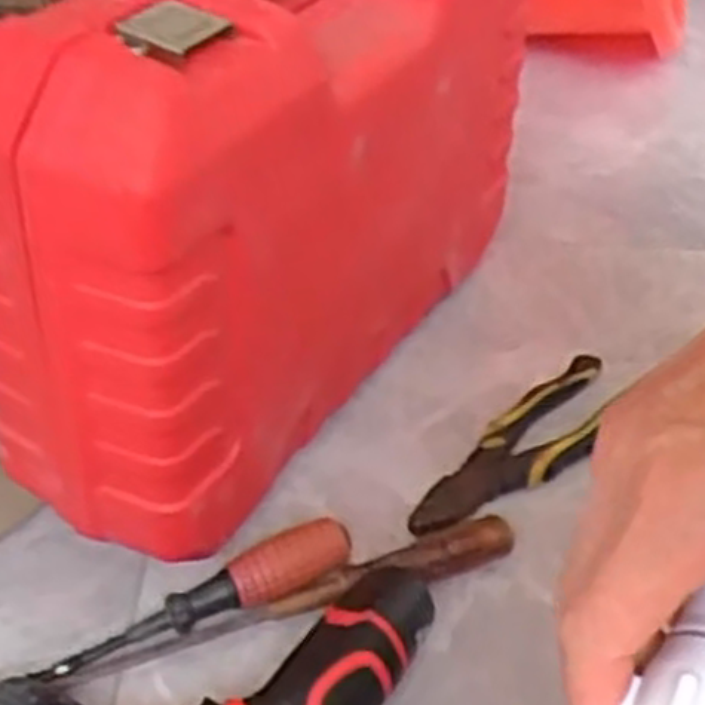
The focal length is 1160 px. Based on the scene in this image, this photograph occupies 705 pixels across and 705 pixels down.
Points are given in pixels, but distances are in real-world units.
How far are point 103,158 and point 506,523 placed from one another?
335 mm

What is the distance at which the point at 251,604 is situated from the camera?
63.8cm

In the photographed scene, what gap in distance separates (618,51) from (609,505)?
35.99 inches

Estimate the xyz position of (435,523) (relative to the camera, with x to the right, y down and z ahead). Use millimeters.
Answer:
(49, 100, 683)

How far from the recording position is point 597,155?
3.377 feet

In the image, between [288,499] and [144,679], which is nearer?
[144,679]

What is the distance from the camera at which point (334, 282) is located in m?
0.671

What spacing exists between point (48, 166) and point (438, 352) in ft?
1.284

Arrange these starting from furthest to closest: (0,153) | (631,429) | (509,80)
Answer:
(509,80)
(0,153)
(631,429)

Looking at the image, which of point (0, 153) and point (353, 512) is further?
point (353, 512)

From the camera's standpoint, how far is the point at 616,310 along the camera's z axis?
0.873m

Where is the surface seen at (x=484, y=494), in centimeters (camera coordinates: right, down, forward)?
(7.9, 8.5, 69.8)

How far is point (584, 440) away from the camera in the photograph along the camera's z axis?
28.88 inches

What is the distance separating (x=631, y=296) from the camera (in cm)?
88.8

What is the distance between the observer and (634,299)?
2.900 ft

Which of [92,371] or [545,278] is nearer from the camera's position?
[92,371]

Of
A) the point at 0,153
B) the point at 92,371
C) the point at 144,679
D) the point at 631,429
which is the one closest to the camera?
the point at 631,429

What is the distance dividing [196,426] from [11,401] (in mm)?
109

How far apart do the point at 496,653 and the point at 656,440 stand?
1.208ft

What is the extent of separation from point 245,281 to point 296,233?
49 mm

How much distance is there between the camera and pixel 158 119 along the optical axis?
0.481 m

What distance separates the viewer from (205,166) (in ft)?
1.610

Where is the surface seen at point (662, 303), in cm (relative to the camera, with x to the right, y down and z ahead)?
(23.4, -3.7, 87.7)
